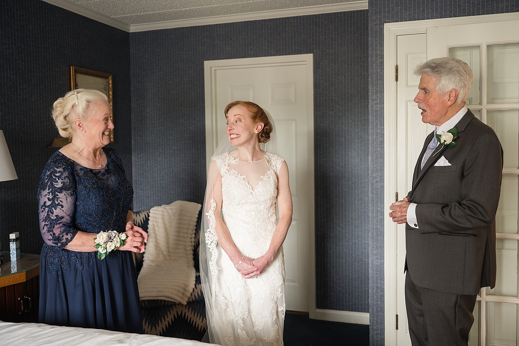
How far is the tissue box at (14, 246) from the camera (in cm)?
250.2
